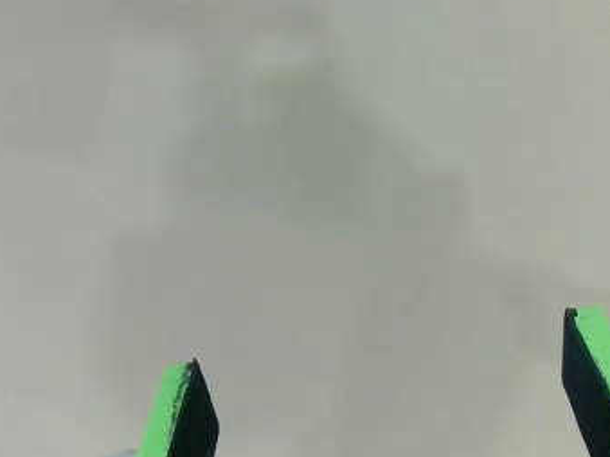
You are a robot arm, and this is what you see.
A string stretched from the surface at <222, 49> to the surface at <328, 454> would measure 21.3 cm.
Between the surface at <83, 209> and the surface at <134, 441>, the distance is 12.8 cm.
Looking at the surface at <360, 108> and the surface at <328, 454>, what sits nearer the lens is the surface at <360, 108>.
The depth of the surface at <256, 317> is 30.8 cm.
Comparing the surface at <134, 441> with the surface at <222, 49>, the nearer to the camera is the surface at <222, 49>.
The vector from the surface at <256, 317> to the surface at <317, 161> has a length of 8.0 cm.
